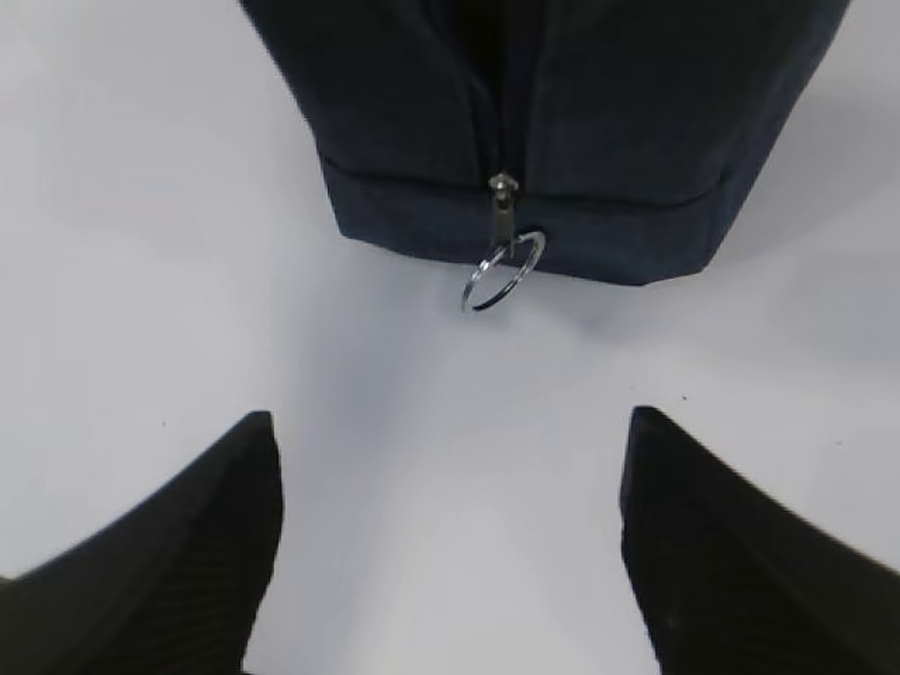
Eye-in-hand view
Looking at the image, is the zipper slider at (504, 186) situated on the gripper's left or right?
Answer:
right
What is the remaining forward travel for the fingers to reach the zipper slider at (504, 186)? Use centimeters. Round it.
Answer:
6 cm
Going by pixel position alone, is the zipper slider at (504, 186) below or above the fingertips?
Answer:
above
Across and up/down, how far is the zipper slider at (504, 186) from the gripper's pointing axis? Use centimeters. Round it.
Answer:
right 2 cm and up 3 cm
